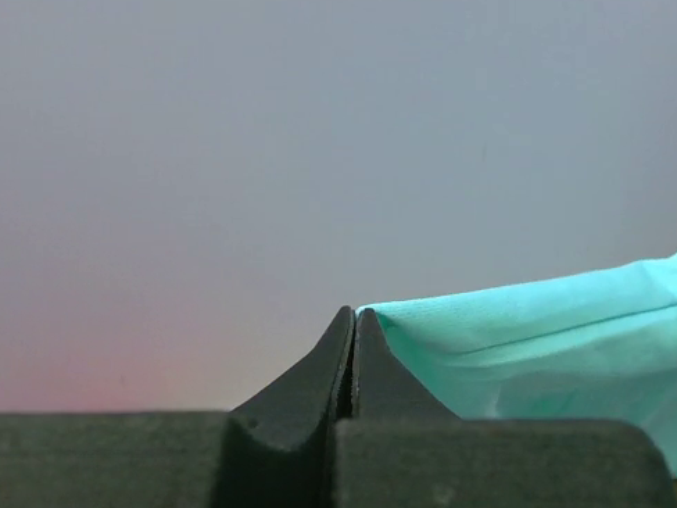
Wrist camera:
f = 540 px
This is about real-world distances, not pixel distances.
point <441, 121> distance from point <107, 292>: 387 mm
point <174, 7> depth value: 464 mm
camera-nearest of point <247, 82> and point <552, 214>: point <247, 82>
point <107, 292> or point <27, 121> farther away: point <107, 292>
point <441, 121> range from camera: 564 mm
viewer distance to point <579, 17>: 543 mm
